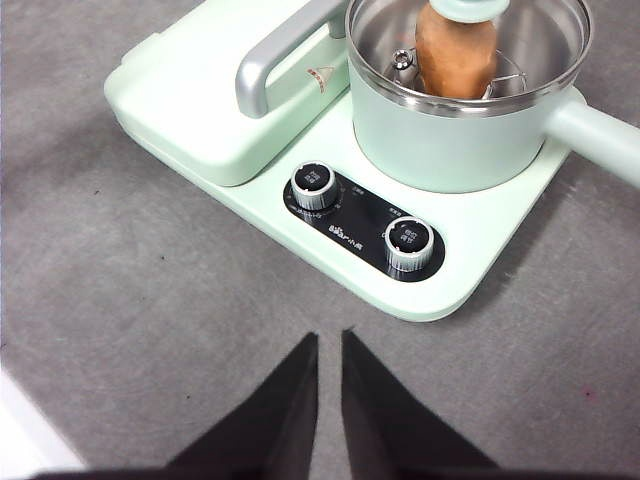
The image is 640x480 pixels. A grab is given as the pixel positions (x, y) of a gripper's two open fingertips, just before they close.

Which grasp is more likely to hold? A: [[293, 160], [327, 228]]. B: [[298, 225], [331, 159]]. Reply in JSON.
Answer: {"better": "A", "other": "blocked"}

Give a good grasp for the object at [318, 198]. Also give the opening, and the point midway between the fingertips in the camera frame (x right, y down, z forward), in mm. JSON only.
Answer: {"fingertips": [[303, 160], [317, 226]], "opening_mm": 64, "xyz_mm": [-14, -36, 346]}

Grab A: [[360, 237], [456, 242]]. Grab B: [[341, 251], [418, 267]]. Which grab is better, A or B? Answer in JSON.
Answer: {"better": "A", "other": "finger_hits_object"}

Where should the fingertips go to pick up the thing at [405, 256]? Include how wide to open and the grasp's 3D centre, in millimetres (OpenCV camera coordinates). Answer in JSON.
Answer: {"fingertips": [[369, 241], [447, 254]], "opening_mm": 54, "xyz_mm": [56, 7, 316]}

